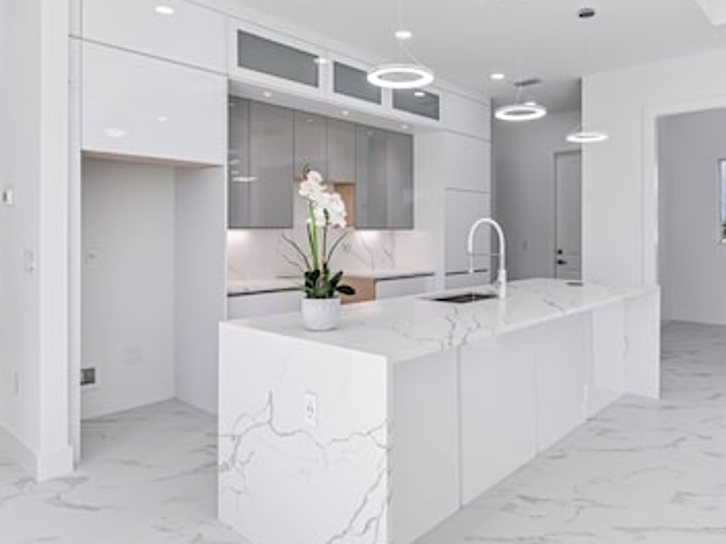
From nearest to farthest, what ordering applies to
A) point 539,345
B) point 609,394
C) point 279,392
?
point 279,392 < point 539,345 < point 609,394

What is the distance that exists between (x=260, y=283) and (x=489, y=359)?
7.87ft

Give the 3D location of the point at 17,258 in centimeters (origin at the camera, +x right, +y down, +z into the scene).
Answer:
(-195, -9, 351)

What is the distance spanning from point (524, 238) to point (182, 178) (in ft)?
16.6

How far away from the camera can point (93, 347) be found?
4.19m

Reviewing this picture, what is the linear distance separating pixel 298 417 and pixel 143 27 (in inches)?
102

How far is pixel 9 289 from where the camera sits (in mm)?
3620

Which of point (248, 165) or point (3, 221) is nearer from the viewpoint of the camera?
point (3, 221)

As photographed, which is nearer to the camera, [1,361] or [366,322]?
[366,322]

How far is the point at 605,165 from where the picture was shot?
5487 millimetres

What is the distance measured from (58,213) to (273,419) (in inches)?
68.8

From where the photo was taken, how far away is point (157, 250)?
4417 mm

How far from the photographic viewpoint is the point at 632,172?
5307 mm

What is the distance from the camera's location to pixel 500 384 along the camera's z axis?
302 centimetres

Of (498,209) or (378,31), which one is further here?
(498,209)

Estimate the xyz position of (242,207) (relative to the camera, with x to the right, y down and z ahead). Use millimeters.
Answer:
(-876, -498, 4392)

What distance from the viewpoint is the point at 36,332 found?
329cm

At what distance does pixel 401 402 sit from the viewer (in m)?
2.44

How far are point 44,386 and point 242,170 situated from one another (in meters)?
1.92

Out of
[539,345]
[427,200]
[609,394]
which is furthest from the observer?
[427,200]

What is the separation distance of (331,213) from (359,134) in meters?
3.21

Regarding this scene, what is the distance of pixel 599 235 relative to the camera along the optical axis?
5.58m

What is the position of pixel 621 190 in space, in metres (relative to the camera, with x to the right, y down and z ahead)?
(2.53, -0.80, 5.39)
